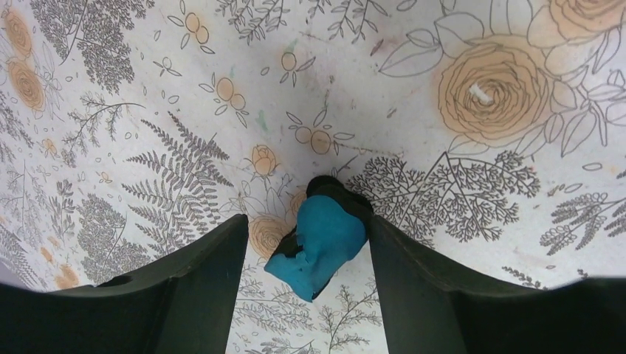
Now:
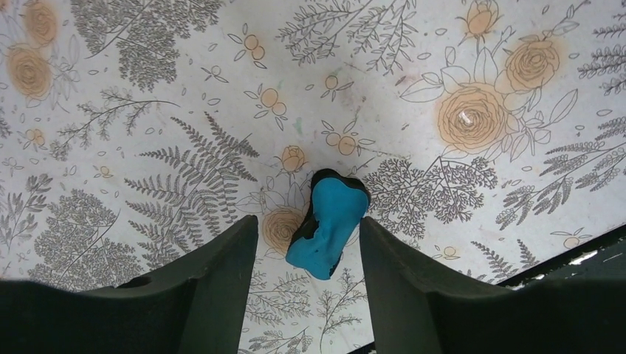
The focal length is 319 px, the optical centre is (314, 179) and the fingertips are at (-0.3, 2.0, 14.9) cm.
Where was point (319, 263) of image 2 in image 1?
[302, 283]
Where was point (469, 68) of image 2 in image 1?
[480, 14]
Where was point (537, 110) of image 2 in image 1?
[611, 70]
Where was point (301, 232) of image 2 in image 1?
[281, 248]
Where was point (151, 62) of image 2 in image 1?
[109, 61]
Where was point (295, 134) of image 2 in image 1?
[261, 131]
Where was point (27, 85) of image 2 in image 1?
[29, 98]
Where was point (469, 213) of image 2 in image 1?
[496, 230]
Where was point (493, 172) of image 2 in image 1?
[532, 173]
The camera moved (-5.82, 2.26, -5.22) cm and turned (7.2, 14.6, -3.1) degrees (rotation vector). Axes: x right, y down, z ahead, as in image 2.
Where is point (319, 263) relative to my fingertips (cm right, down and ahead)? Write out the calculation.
In image 1: (302, 283)
Lens distortion: small
Corrected for the turn = (302, 283) rotated by (-7.2, -14.6, 3.1) degrees = (207, 333)
Parallax in x = 207 - 319 = -112 px
Pixels from centre = 207 - 314 = -107 px
Depth = (focal length * move right - pixels from centre * move ahead) / parallax = (319 * (-5.82) - (-107) * (-5.22)) / (-112) = (-1856.58 - 558.54) / (-112) = -2415.12 / (-112) = 21.6 cm
Right of the camera = (x - centre x) * depth / focal length = (319 - 314) * 21.6 / 319 = 0.3 cm
Down from the camera = (y - centre y) * depth / focal length = (263 - 179) * 21.6 / 319 = 5.7 cm
Offset = (right, down, depth) - fingertips = (0.3, 5.7, 21.6) - (-0.3, 2.0, 14.9) = (0.6, 3.7, 6.7) cm
Between the fingers? no
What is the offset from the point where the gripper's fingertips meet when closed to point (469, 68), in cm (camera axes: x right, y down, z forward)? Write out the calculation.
In image 1: (480, 14)
Lens distortion: small
Corrected for the turn = (480, 14) rotated by (-7.2, -14.6, 3.1) degrees = (388, 80)
Parallax in x = 388 - 469 = -81 px
Pixels from centre = 388 - 314 = 74 px
Depth = (focal length * move right - pixels from centre * move ahead) / parallax = (319 * (-5.82) - 74 * (-5.22)) / (-81) = (-1856.58 - (-386.28)) / (-81) = -1470.3 / (-81) = 18.2 cm
Right of the camera = (x - centre x) * depth / focal length = (469 - 314) * 18.2 / 319 = 8.8 cm
Down from the camera = (y - centre y) * depth / focal length = (68 - 179) * 18.2 / 319 = -6.3 cm
Offset = (right, down, depth) - fingertips = (8.8, -6.3, 18.2) - (-0.3, 2.0, 14.9) = (9.1, -8.3, 3.3) cm
Between the fingers? no
